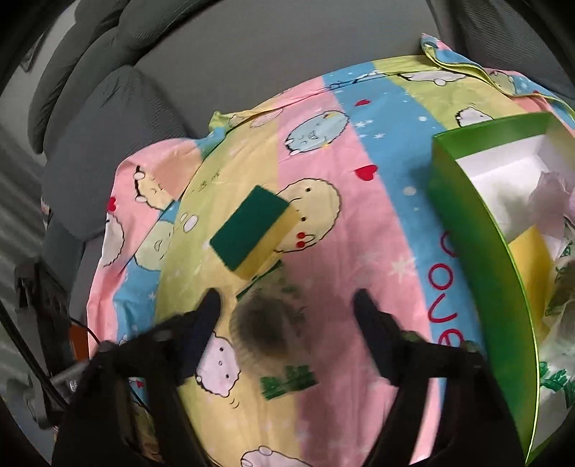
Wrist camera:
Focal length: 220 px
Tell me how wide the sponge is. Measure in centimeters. About 8.6 centimeters, judging by the image.
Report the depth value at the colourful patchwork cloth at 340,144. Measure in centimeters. Close to 25.7 centimeters.
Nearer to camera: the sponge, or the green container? The green container is closer.
